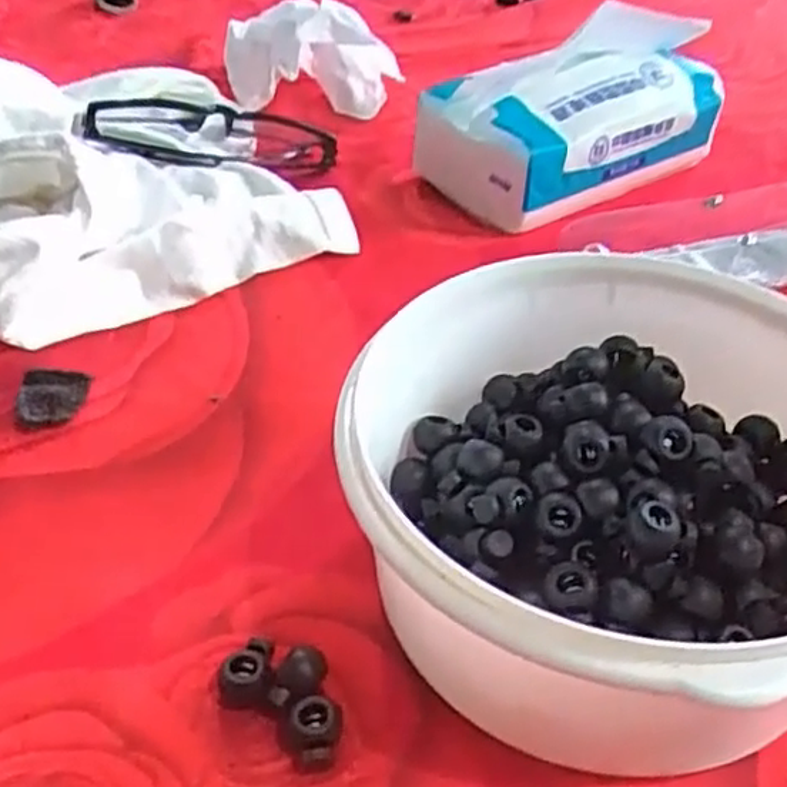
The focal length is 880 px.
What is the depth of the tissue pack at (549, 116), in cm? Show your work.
Edge pixels: (413, 153), (711, 25)
Actual span ≈ 17.7 cm
Span in the image = √((711 − 413)² + (153 − 25)²) = 324 px
Distance = focal length × actual span / span in the image = 880 × 17.7 / 324 = 48.1 cm
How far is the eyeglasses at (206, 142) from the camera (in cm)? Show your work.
Edge pixels: (76, 122), (337, 152)
Actual span ≈ 14.3 cm
Span in the image = √((337 − 76)² + (152 − 122)²) = 263 px
Distance = focal length × actual span / span in the image = 880 × 14.3 / 263 = 47.8 cm
